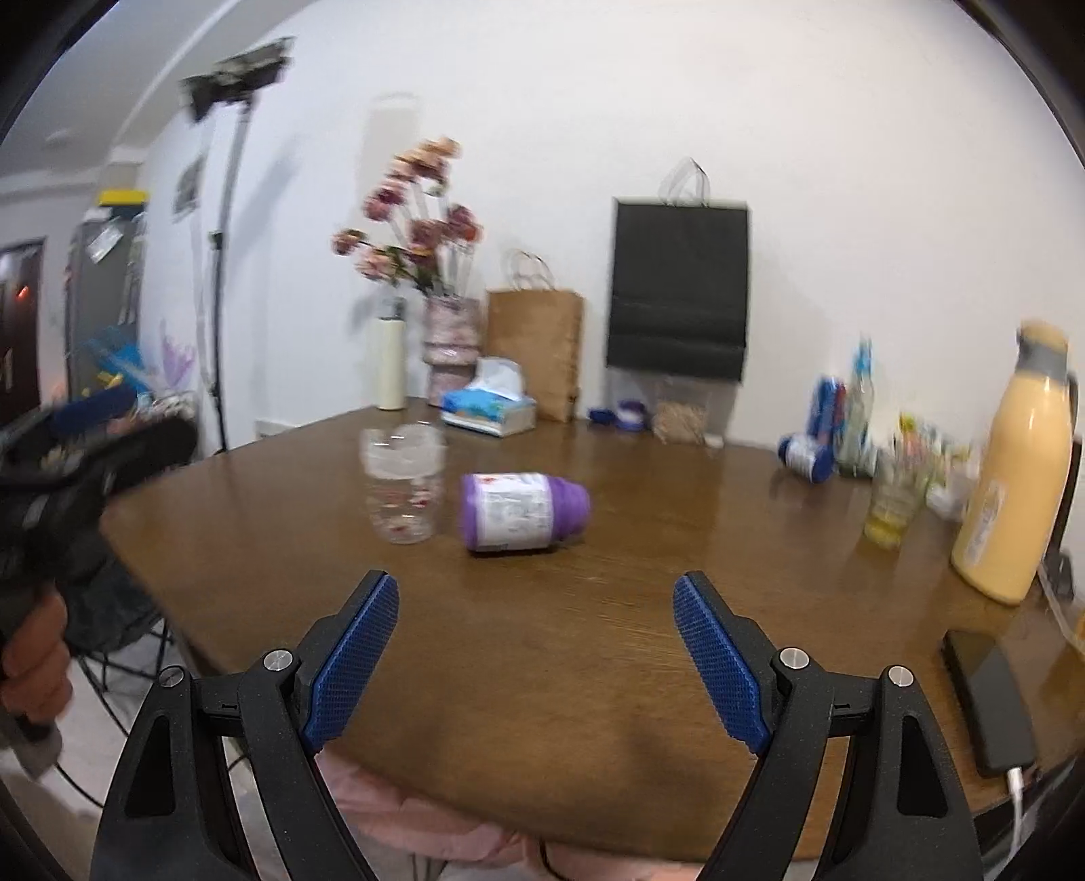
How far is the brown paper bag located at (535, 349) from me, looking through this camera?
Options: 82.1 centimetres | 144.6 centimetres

82.1 centimetres

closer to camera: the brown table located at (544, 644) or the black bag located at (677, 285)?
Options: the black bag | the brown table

the brown table

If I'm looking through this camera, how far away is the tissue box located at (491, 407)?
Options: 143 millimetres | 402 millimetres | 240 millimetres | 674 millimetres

674 millimetres

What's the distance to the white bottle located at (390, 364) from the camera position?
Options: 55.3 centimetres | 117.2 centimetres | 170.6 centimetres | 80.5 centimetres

80.5 centimetres

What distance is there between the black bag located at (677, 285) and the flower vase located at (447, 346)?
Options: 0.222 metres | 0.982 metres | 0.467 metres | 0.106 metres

0.467 metres

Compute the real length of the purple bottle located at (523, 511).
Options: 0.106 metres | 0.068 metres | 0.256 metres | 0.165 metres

0.106 metres

